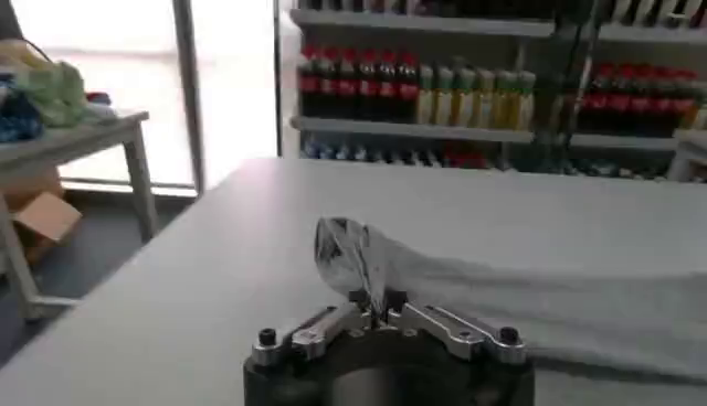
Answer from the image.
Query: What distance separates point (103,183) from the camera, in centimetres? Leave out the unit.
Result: 218.8
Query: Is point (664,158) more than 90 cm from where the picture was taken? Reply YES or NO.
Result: YES
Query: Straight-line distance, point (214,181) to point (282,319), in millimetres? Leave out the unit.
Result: 2020
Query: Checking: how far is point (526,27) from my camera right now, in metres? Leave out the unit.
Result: 1.205
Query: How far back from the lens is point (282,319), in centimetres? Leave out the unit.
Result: 26.6
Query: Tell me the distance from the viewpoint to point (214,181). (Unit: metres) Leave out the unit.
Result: 2.122
